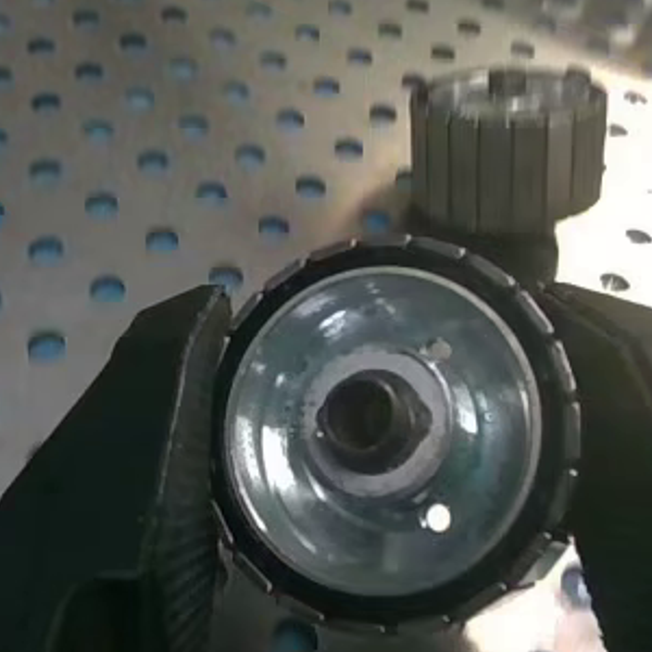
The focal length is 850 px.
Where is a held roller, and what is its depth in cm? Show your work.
Pixel: (385, 440)
Edges: (396, 240), (396, 627)
Size in the image = 627 - 240 = 387 px
Actual size ≈ 4.1 cm
Distance = focal length × actual size / size in the image = 850 × 4.1 / 387 = 9.0 cm
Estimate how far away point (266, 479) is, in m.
0.092
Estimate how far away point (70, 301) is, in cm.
16.1
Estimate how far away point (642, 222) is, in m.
0.188
